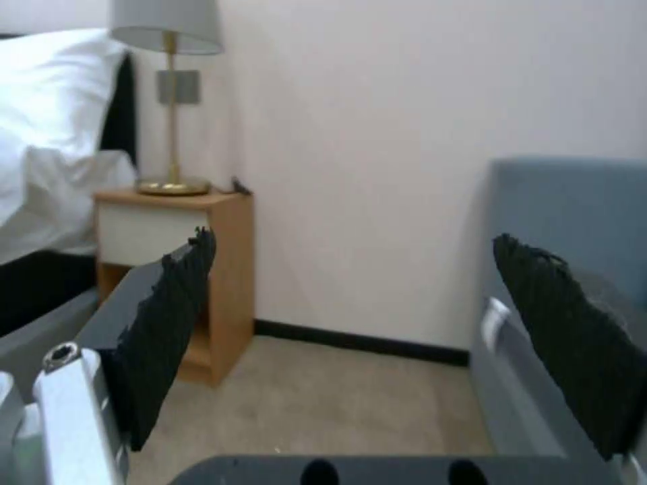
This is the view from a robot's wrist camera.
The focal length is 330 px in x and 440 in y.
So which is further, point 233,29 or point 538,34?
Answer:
Point 233,29 is deeper.
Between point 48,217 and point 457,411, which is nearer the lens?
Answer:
Point 48,217 sits closer.
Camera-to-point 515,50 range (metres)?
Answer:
1.031 meters.
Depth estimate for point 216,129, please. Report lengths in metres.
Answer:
The camera is 1.251 meters from point 216,129.
